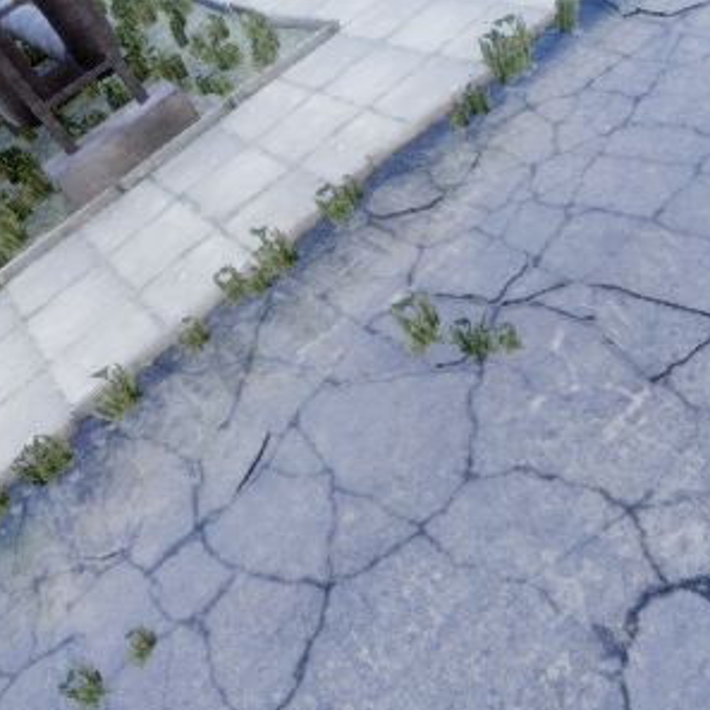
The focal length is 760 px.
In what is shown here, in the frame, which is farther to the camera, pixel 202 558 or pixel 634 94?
pixel 634 94

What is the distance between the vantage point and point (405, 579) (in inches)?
169

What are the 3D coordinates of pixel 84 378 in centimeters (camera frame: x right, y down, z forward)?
(-228, 16, 667)

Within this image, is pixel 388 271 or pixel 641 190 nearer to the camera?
pixel 641 190

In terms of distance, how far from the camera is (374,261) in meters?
6.13

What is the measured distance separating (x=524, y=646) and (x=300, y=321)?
3.06m

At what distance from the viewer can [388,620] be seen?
4.20 m

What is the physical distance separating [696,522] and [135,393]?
423 cm

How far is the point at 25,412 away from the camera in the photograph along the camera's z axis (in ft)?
22.5

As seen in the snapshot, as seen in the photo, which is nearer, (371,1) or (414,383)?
(414,383)

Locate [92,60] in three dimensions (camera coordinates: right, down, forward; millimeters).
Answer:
(-3096, -3506, 8843)

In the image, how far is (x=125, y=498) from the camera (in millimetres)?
5555

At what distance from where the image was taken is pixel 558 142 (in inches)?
240

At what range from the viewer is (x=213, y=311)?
6625 millimetres

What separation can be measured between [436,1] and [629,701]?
784 centimetres

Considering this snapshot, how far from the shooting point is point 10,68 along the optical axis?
7.93 meters

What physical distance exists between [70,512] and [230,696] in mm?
1999

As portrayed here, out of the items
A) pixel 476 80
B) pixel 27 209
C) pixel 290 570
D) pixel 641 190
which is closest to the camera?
pixel 290 570

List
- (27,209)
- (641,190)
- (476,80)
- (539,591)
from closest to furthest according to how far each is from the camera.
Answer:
(539,591) → (641,190) → (476,80) → (27,209)

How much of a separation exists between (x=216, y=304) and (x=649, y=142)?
3768 mm

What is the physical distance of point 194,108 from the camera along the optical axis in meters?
9.65

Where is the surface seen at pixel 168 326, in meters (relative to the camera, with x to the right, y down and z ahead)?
(-1.55, -0.28, 6.52)

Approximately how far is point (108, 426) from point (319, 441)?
1.93 metres
